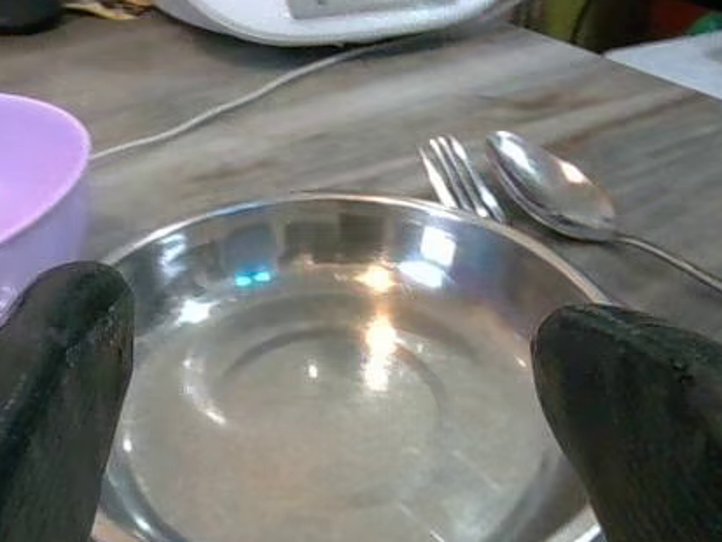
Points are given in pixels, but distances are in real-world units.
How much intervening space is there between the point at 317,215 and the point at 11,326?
177 mm

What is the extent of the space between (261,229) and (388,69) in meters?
0.270

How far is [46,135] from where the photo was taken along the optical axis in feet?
0.768

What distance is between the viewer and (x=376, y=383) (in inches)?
8.61

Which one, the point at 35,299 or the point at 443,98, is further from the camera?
the point at 443,98

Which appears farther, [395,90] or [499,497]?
[395,90]

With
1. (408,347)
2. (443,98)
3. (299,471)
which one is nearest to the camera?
(299,471)

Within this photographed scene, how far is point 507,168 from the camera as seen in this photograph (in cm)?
30.9

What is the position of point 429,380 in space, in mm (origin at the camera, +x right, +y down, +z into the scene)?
(20, 33, 218)

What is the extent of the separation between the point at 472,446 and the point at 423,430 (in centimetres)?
1.5

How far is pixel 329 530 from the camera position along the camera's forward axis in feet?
0.574

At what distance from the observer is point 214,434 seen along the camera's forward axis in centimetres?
20.0

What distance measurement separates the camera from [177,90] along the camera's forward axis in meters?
0.441

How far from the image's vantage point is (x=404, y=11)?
0.489m

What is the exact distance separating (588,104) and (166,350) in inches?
12.46

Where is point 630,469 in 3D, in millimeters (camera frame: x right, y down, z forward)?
(31, 23, 84)

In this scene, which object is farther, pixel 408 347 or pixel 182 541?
pixel 408 347

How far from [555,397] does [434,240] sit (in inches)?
5.68

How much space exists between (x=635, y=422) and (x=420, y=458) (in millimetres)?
120

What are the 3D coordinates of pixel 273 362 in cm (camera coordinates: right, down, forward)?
(-2.8, 2.9, 22.3)

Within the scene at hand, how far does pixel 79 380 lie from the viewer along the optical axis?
0.244ft

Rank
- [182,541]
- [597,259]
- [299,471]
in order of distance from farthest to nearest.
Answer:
[597,259], [299,471], [182,541]

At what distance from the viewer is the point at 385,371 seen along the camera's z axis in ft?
0.727
